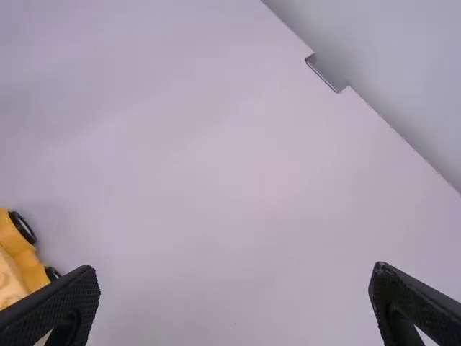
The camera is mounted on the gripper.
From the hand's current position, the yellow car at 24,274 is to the left.
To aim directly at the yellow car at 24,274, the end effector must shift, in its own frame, down.
